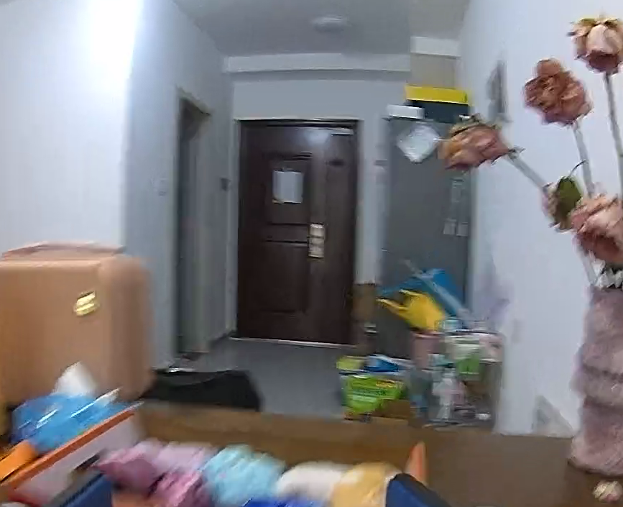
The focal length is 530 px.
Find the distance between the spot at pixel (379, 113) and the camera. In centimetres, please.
485.2
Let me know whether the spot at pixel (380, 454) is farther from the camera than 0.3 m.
Yes
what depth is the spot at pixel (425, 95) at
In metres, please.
3.266
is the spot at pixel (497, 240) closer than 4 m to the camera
Yes
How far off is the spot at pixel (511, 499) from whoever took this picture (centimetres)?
52.4
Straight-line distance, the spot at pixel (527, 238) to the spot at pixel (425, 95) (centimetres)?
167.1
